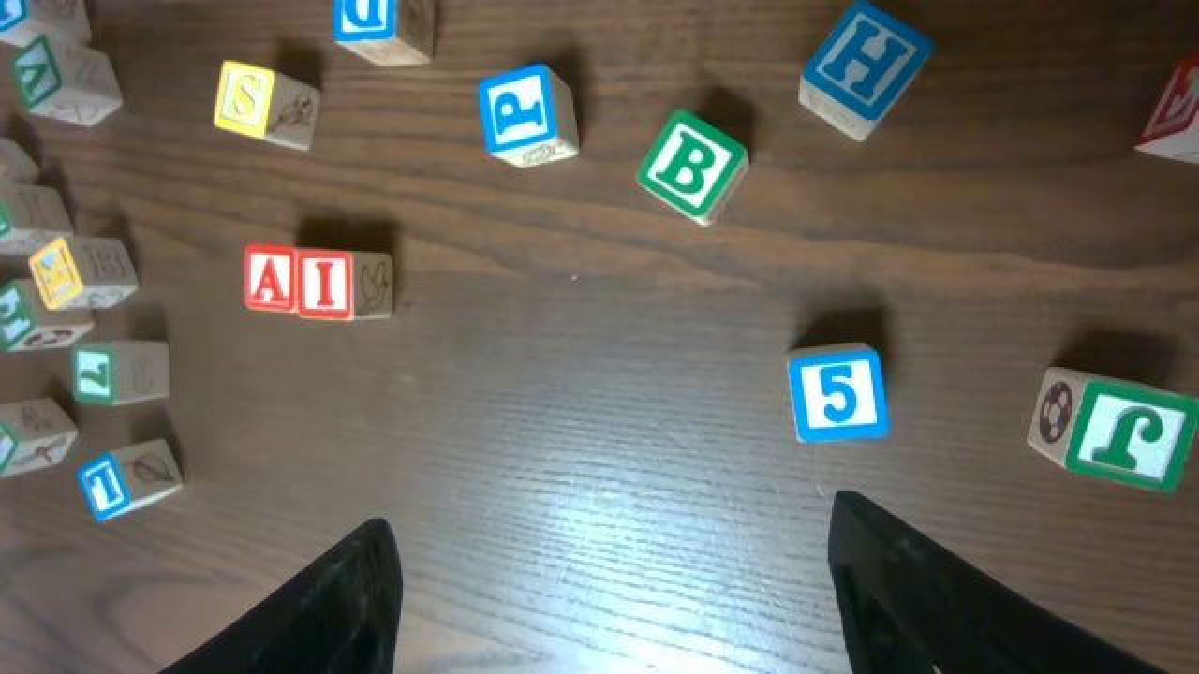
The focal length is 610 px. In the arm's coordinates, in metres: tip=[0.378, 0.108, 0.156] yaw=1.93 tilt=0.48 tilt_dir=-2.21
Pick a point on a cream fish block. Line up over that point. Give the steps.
Cream fish block: pixel (268, 105)
Going straight down, the gripper lands at: (704, 408)
Offset right in the image ≈ -0.188 m
Offset up in the image ≈ 0.130 m
Image right, in the arm's axes = (cos(yaw), sin(yaw)) = (cos(1.93), sin(1.93)) = (-0.352, 0.936)
Image up, in the arm's axes = (-sin(yaw), cos(yaw)) = (-0.936, -0.352)
Move = offset right · image right + offset up · image up = -0.188 · (-0.352, 0.936) + 0.130 · (-0.936, -0.352) = (-0.056, -0.222) m
Goal = tip + move = (0.378, 0.108) + (-0.056, -0.222) = (0.322, -0.114) m
Distance to move = √((-0.056)² + (-0.222)²) = 0.229 m
Lined up before the move (within 0.02 m)? 0.229 ≥ 0.02, so no
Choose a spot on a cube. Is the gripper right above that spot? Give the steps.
Cube: pixel (1113, 427)
Going straight down, the gripper lands at: (704, 408)
Offset right in the image ≈ 0.130 m
Offset up in the image ≈ 0.004 m
Image right, in the arm's axes = (cos(yaw), sin(yaw)) = (cos(1.93), sin(1.93)) = (-0.352, 0.936)
Image up, in the arm's axes = (-sin(yaw), cos(yaw)) = (-0.936, -0.352)
Move = offset right · image right + offset up · image up = 0.130 · (-0.352, 0.936) + 0.004 · (-0.936, -0.352) = (-0.050, 0.120) m
Goal = tip + move = (0.378, 0.108) + (-0.050, 0.120) = (0.328, 0.228) m
Distance to move = √((-0.050)² + 0.120²) = 0.130 m
Lined up (within 0.02 m)? 0.130 ≥ 0.02, so no
